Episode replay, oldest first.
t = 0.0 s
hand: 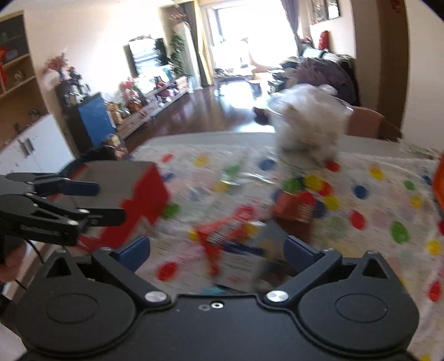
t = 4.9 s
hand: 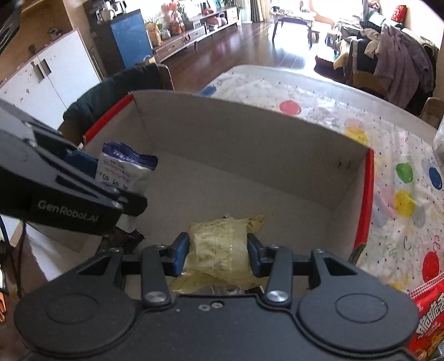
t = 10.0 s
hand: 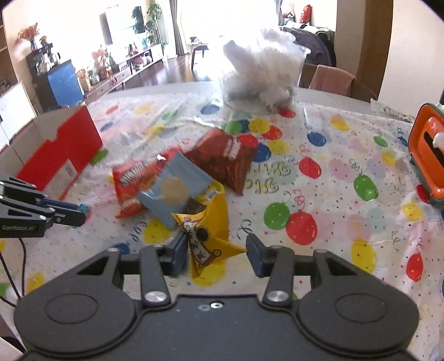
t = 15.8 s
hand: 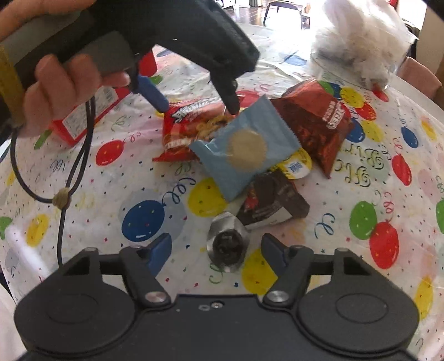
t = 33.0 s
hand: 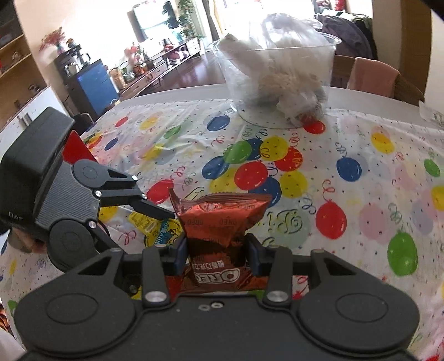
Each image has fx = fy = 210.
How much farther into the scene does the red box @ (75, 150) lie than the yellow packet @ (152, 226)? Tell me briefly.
About 0.076 metres.
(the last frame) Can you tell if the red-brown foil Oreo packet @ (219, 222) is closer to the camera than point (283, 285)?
No.
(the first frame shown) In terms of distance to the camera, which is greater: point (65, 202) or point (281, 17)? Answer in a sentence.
Point (281, 17) is further.
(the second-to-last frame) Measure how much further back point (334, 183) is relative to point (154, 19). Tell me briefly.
Looks like 0.092 metres.
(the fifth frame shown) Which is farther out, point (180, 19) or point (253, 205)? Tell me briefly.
Point (180, 19), I'd say.
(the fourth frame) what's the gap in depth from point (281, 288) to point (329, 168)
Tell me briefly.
0.126 metres behind.
